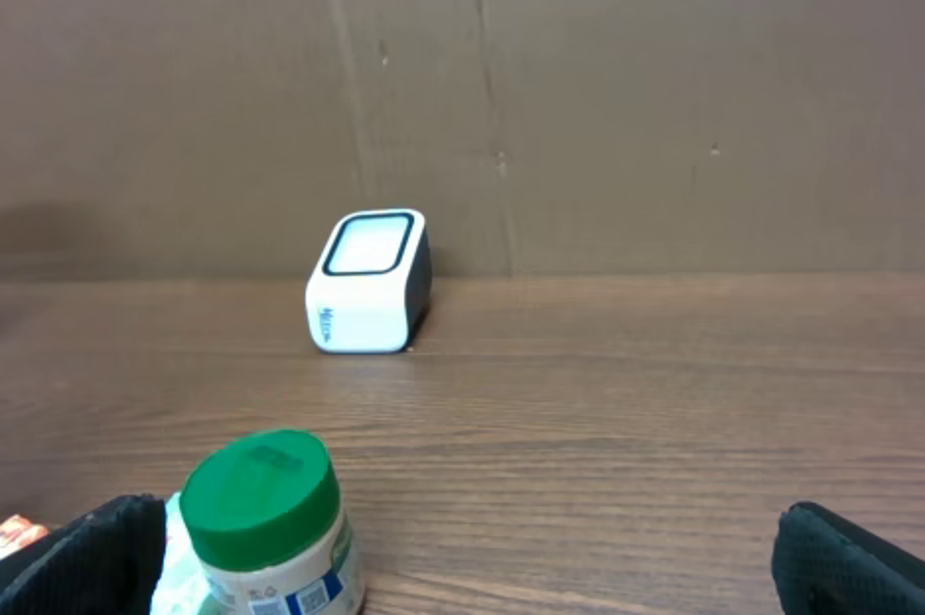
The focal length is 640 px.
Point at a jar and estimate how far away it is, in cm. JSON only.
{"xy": [261, 499], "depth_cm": 26.7}
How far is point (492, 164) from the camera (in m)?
0.613
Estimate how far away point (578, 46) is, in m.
0.545
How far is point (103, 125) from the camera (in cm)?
72.4
